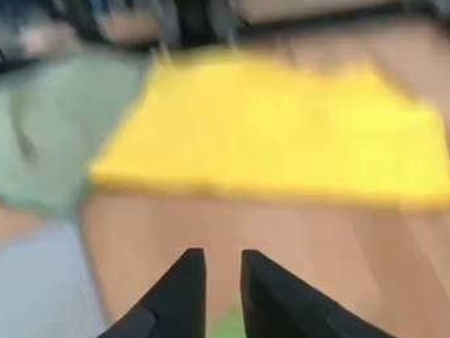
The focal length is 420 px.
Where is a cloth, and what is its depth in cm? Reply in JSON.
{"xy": [246, 128], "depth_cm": 50.5}
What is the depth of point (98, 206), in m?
0.450
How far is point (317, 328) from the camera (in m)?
0.065
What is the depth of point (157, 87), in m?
0.602
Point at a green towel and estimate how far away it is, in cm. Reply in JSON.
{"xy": [44, 113], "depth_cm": 58.2}
